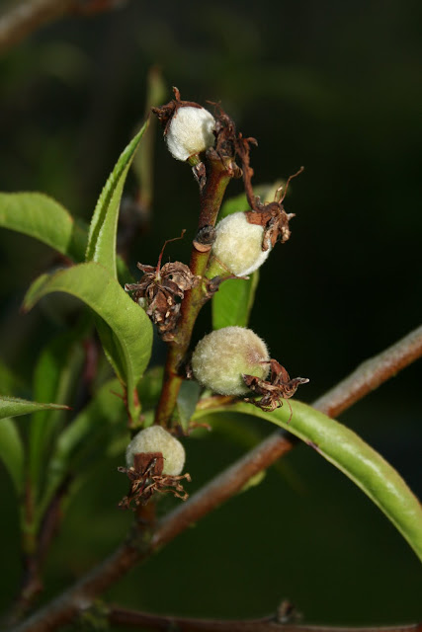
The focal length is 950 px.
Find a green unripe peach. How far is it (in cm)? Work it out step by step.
Pixel: (229, 359)
Edges: (193, 370), (267, 349)
Size in the image = sqrt((267 - 193)^2 + (370 - 349)^2) = 77 px
Actual size ≈ 1.3 cm
Depth = focal length * actual size / size in the image = 950 * 1.3 / 77 = 16.0 cm
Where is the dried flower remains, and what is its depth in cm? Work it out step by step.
Pixel: (163, 291)
Edges: (161, 337), (168, 239)
Size in the image = sqrt((168 - 161)^2 + (337 - 239)^2) = 98 px
Actual size ≈ 1.6 cm
Depth = focal length * actual size / size in the image = 950 * 1.6 / 98 = 15.5 cm
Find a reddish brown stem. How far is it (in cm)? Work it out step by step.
Pixel: (195, 293)
Edges: (163, 424), (220, 161)
Size in the image = sqrt((220 - 163)^2 + (424 - 161)^2) = 269 px
Actual size ≈ 4.6 cm
Depth = focal length * actual size / size in the image = 950 * 4.6 / 269 = 16.2 cm
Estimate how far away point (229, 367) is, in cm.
16.1
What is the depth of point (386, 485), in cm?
17.2
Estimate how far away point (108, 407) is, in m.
0.216
